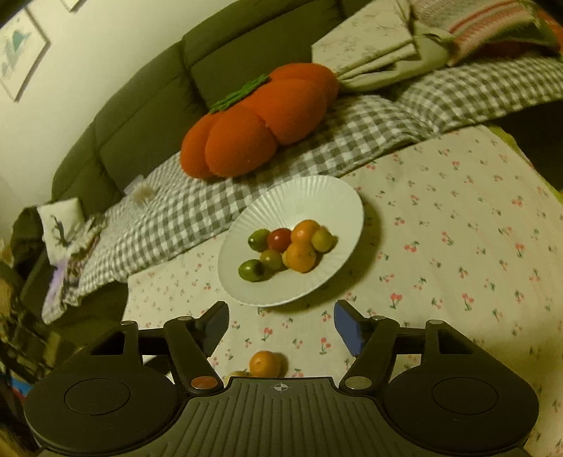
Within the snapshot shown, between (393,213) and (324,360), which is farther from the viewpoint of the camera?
(393,213)

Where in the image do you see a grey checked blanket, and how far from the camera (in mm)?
(210, 207), 476 mm

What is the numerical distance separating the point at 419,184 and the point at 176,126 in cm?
86.6

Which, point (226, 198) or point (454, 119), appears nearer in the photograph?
point (454, 119)

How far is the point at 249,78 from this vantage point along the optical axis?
0.754 meters

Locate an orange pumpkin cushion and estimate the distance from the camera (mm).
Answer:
[260,123], 387 mm

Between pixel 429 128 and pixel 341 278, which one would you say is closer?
pixel 341 278

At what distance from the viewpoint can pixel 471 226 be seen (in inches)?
9.48

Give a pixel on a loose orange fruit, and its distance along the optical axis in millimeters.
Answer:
(264, 363), 250 millimeters

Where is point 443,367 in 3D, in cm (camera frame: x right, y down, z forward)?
(4.4, 3.4, 5.6)

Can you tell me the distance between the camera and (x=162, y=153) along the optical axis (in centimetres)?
91.1

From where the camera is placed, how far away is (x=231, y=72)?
753 mm

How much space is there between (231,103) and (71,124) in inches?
48.63

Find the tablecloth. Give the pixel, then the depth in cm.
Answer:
(457,229), 24.9 cm

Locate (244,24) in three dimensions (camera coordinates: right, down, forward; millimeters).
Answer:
(-125, -731, 644)

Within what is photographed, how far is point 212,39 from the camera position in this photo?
69.3cm

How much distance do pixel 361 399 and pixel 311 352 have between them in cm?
22.0

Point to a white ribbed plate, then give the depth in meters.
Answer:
(317, 197), 0.365 meters

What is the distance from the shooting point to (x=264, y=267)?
1.087ft

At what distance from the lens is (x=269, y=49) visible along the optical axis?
27.00 inches

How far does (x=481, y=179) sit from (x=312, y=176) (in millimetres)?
244

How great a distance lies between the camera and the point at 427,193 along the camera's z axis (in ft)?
0.998
